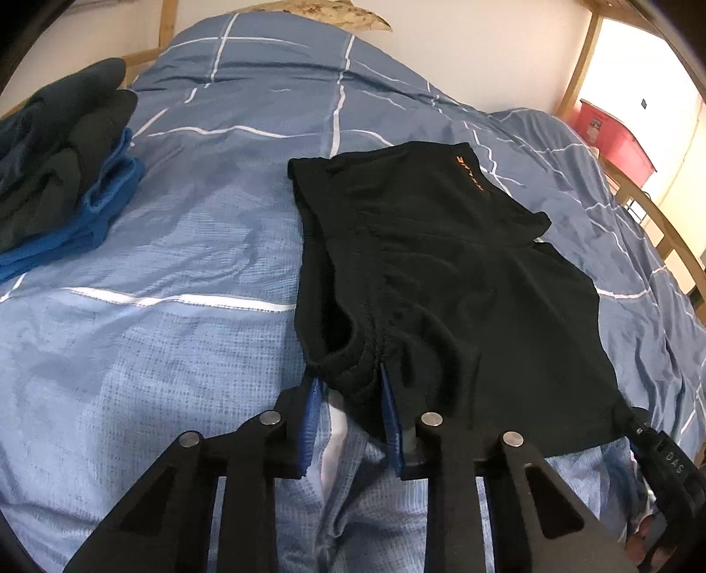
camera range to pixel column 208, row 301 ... 15 cm
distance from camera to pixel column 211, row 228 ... 19 cm
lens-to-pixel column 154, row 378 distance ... 11 cm
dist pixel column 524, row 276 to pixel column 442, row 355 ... 14 cm
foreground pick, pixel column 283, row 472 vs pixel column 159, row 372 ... pixel column 283, row 472
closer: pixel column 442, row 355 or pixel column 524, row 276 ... pixel column 442, row 355
